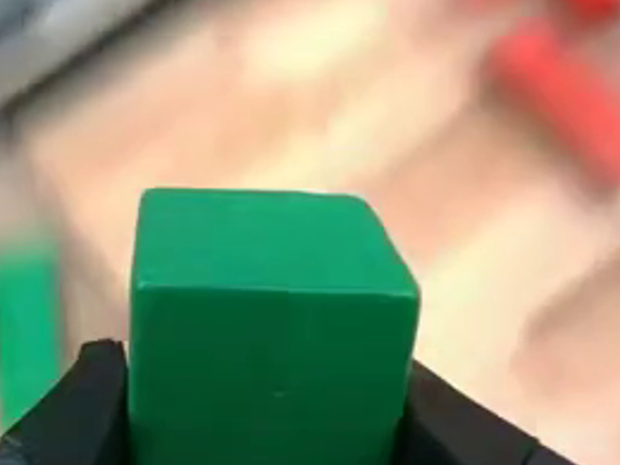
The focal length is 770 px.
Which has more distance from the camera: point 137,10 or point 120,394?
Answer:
point 137,10
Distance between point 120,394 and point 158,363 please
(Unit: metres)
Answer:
0.011 meters
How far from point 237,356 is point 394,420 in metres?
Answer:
0.019 meters
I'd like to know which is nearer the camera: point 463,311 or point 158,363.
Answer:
point 158,363
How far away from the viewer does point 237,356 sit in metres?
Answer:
0.079 meters
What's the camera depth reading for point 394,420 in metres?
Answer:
0.086 meters
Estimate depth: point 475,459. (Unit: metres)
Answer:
0.075 meters
